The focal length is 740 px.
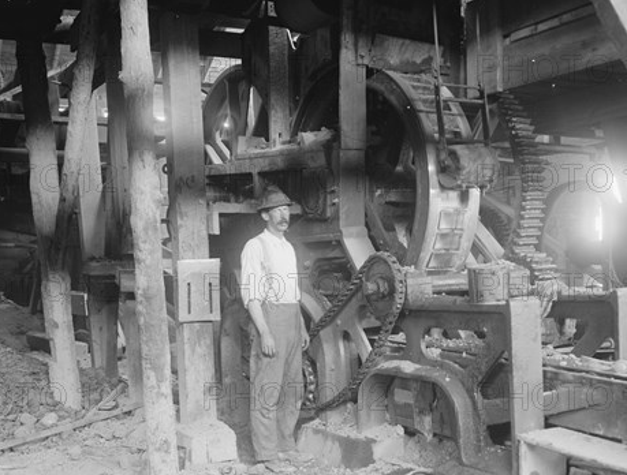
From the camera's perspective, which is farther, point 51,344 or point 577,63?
point 51,344

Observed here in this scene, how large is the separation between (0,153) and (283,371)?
234 inches

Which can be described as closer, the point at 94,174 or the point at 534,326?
the point at 534,326

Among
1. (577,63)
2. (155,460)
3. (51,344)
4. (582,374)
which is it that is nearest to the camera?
(582,374)

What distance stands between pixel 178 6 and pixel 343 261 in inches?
91.6

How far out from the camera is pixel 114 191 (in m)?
7.13

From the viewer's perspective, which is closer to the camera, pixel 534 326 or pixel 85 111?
pixel 534 326

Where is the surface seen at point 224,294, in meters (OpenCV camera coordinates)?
(-0.87, 0.56, 7.23)

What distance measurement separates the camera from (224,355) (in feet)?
22.1

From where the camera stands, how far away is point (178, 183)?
5451mm

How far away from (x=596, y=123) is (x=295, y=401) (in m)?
4.20

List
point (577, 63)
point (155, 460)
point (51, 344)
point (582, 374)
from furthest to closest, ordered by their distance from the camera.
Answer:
point (51, 344)
point (577, 63)
point (155, 460)
point (582, 374)

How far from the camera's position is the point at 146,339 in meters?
4.44

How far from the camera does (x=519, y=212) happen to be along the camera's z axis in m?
5.80

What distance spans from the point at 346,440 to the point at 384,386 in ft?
1.49

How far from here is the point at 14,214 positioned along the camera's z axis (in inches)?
431

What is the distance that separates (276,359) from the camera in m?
5.14

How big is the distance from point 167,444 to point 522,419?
6.94ft

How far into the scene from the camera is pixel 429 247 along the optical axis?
222 inches

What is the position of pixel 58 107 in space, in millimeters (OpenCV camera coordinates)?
(-3548, -1811, 10410)

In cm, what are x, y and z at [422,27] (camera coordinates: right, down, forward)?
(97, -186, 656)

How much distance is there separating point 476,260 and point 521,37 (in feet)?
6.28

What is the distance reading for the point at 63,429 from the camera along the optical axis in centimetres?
603
